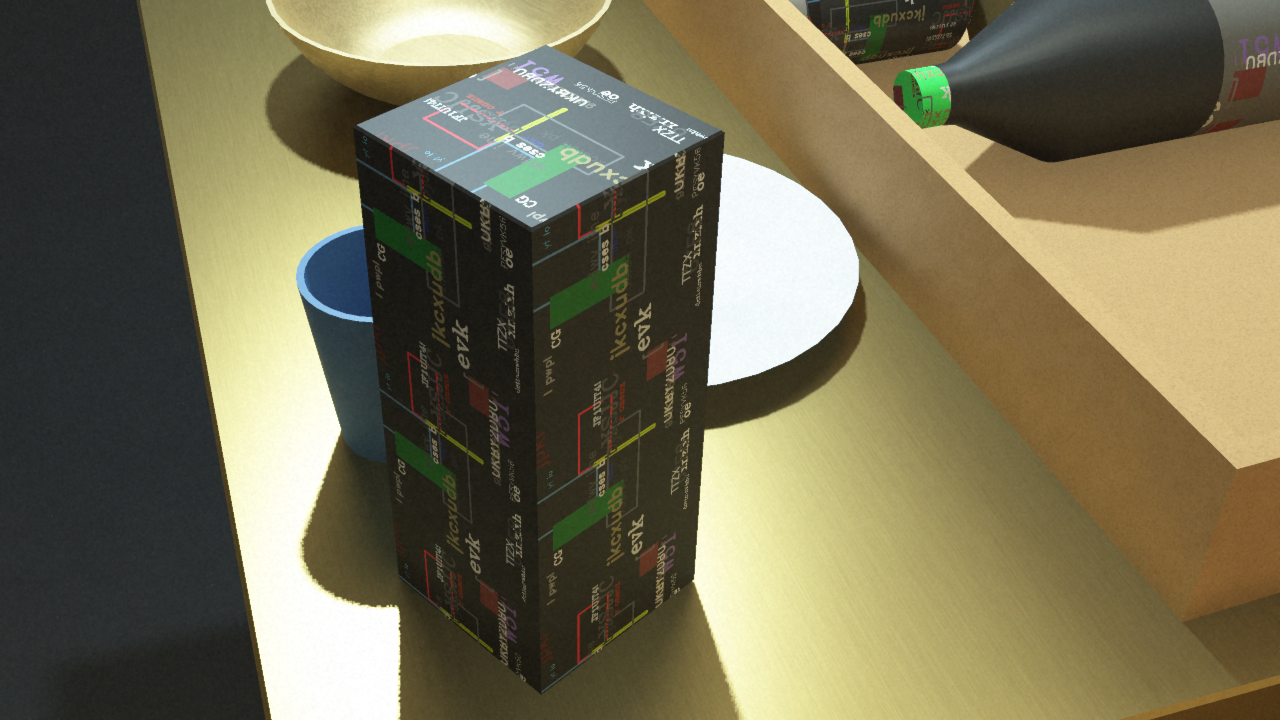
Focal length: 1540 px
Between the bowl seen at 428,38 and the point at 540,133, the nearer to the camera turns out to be the point at 540,133.
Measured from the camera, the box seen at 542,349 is 0.435 m away.
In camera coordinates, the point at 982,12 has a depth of 0.873 m.
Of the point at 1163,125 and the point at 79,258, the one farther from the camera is the point at 79,258.
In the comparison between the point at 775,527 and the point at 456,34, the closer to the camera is the point at 775,527.
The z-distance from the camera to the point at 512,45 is 0.896 m.
